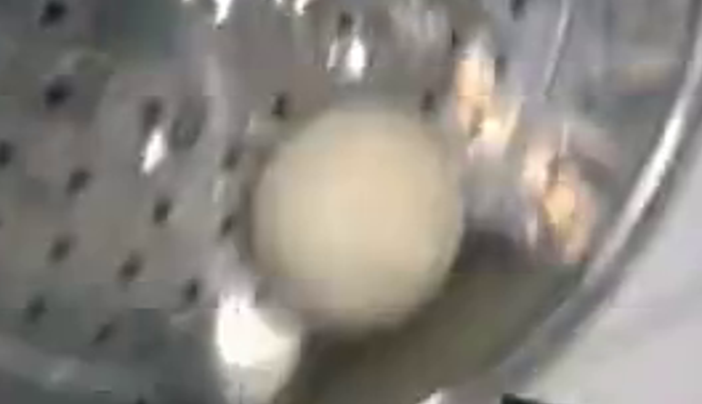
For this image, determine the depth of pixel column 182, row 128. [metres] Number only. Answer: 0.278
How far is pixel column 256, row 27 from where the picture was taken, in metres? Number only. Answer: 0.281
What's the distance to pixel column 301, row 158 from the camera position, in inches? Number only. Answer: 11.0
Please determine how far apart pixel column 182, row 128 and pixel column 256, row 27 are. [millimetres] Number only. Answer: 41
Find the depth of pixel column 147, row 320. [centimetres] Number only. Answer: 29.1
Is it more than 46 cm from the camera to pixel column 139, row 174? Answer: nope
